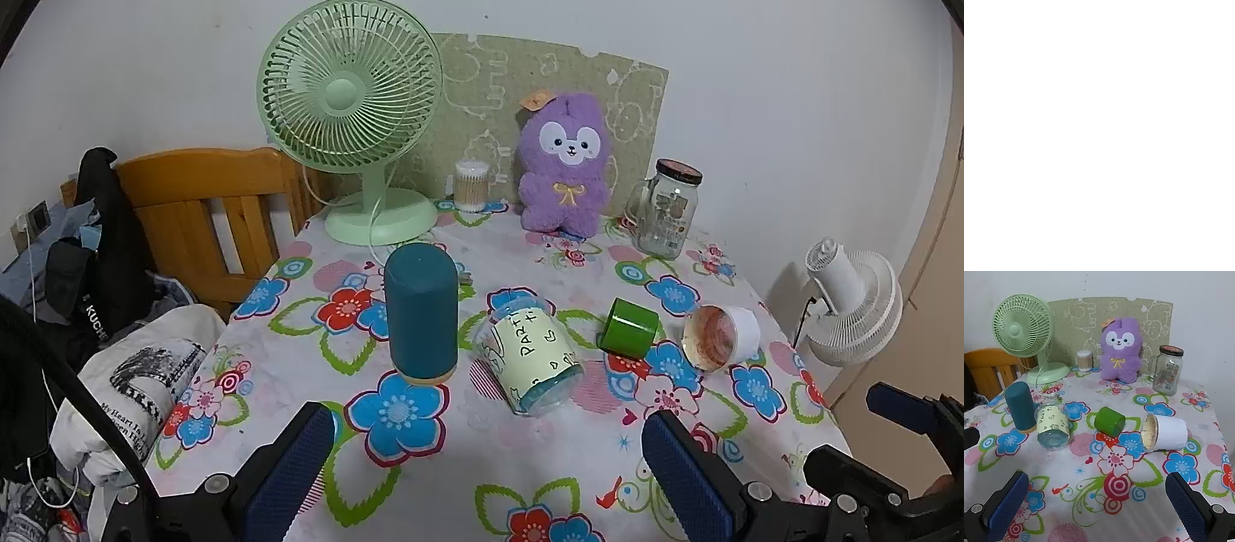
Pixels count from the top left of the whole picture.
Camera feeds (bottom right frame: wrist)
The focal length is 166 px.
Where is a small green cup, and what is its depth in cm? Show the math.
Position in the image: (1109, 421)
Opposite edges: (1103, 433), (1115, 410)
Apparent span = √((1115 - 1103)² + (433 - 410)²) = 26 px
True span ≈ 5.1 cm
Distance = focal length · true span / apparent span = 166 · 5.1 / 26 = 32.6 cm
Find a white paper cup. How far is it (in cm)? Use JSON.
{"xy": [1164, 433], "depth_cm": 26.8}
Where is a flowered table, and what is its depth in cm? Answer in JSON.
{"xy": [1071, 466], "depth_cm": 29.4}
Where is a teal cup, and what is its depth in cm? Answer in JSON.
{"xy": [1019, 407], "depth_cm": 31.8}
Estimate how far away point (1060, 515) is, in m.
0.223
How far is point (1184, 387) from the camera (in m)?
0.509
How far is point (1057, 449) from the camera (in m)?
0.323
